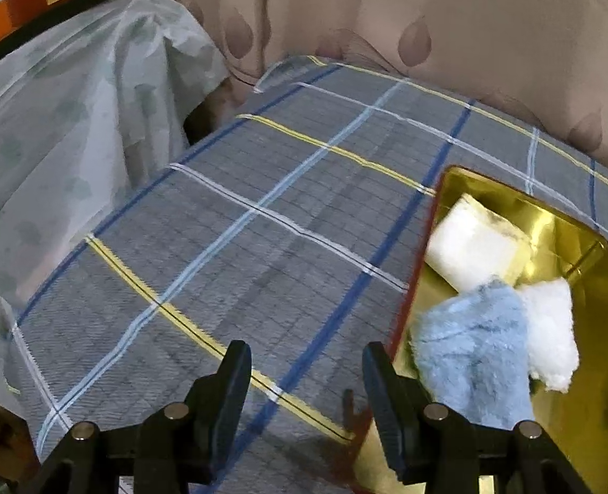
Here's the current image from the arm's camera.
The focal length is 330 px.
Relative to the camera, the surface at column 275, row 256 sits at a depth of 235 millimeters.
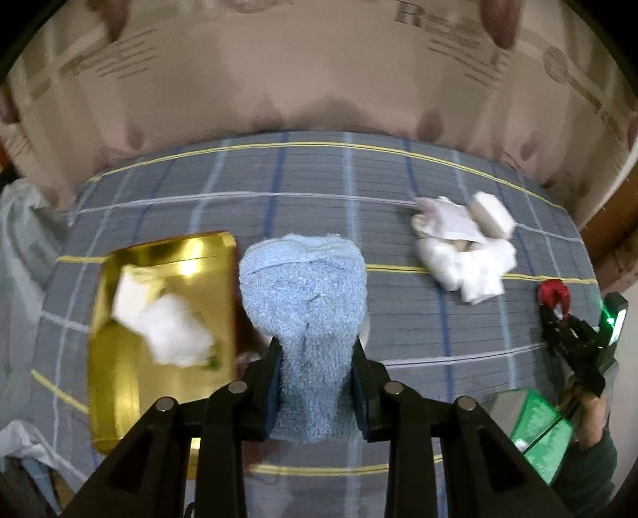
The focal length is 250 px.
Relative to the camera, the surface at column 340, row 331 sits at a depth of 108 millimeters.
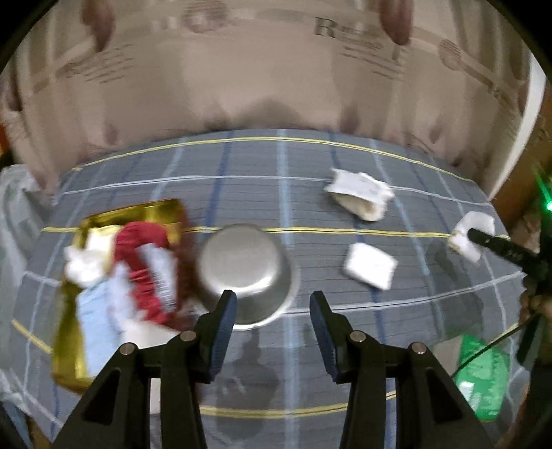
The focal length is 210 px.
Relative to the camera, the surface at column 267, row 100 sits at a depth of 351 millimeters.
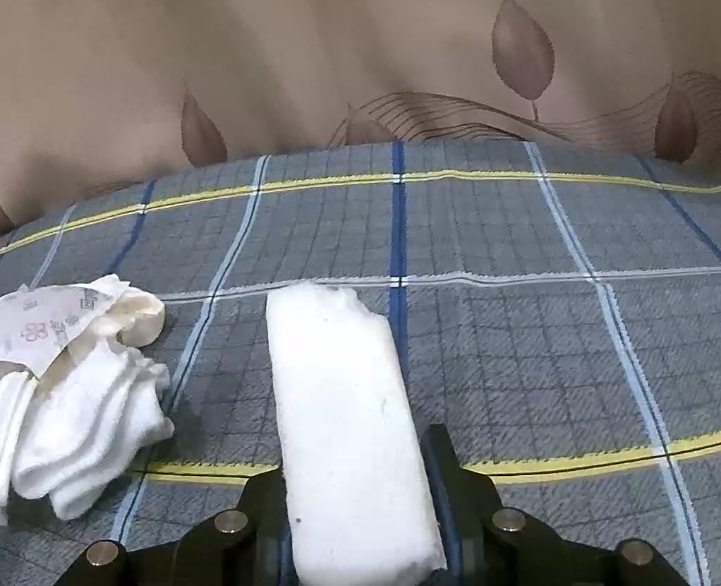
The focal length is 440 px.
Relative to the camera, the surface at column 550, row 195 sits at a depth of 270 millimeters.
